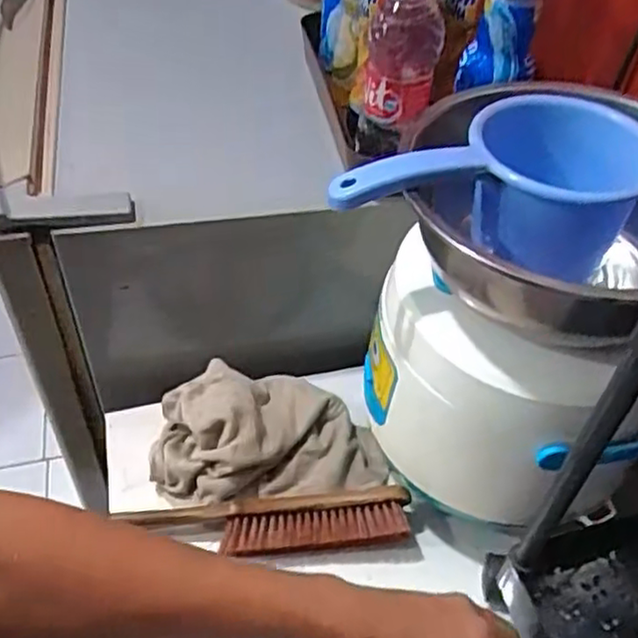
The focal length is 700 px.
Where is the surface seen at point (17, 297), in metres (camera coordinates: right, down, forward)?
(-0.253, -0.018, 0.597)

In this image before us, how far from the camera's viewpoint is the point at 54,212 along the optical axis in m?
0.54

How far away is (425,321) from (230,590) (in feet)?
0.68

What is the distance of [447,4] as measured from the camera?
0.56 meters

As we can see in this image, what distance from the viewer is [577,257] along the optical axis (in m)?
0.48

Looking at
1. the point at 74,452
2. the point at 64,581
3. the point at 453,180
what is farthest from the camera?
the point at 74,452

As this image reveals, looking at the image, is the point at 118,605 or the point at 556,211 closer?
the point at 118,605

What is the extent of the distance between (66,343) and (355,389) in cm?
26.9

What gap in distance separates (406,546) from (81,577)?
30.2cm

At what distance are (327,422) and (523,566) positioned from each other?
0.21 m

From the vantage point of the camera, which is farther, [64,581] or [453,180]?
[453,180]

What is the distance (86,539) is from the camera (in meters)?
0.35

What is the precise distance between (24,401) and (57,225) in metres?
1.32

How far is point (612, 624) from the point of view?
509 mm

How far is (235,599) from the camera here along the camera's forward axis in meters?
0.38

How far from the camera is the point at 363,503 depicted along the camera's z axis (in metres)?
0.56

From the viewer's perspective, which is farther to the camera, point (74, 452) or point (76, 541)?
point (74, 452)

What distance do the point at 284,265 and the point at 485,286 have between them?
0.840ft

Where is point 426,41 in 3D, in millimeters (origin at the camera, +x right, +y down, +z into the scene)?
(80, -206, 508)

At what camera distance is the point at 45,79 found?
1.12 m

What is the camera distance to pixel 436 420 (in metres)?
0.61

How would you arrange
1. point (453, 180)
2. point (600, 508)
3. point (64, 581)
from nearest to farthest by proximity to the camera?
point (64, 581) < point (453, 180) < point (600, 508)

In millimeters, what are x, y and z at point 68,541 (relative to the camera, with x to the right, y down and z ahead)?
(-122, 108, 349)
